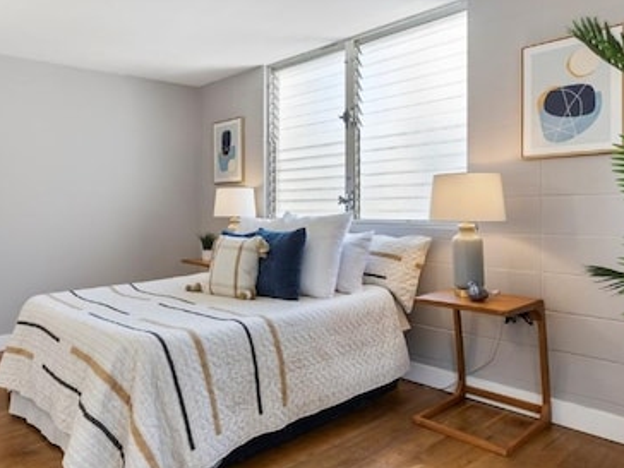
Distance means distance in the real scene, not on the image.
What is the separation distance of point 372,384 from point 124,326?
140 cm

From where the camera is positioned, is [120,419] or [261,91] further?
[261,91]

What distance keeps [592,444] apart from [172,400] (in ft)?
6.36

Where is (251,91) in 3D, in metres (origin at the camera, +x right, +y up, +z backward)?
(-0.55, 1.25, -4.32)

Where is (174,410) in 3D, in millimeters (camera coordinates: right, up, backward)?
(-518, -654, -1835)

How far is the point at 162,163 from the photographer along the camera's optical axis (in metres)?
4.56

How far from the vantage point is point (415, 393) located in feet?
10.3

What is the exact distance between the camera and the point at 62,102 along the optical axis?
3.82m

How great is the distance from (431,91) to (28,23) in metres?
2.60

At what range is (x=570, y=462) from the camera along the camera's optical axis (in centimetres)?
239

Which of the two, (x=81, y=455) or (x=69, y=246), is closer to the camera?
(x=81, y=455)

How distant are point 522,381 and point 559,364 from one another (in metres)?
0.23

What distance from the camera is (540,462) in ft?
7.81

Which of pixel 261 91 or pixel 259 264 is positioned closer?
pixel 259 264

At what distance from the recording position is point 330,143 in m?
3.82

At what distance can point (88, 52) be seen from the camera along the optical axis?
11.6ft

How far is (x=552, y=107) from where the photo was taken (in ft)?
8.87

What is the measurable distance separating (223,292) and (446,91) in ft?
5.91

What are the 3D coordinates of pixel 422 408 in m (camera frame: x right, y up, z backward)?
(0.57, -0.94, -2.91)

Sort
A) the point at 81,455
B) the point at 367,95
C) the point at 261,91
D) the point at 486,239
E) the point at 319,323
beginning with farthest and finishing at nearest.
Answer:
the point at 261,91
the point at 367,95
the point at 486,239
the point at 319,323
the point at 81,455

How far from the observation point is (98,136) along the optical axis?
4063 millimetres

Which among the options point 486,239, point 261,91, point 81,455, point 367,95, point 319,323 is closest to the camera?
point 81,455

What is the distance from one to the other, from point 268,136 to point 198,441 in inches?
112
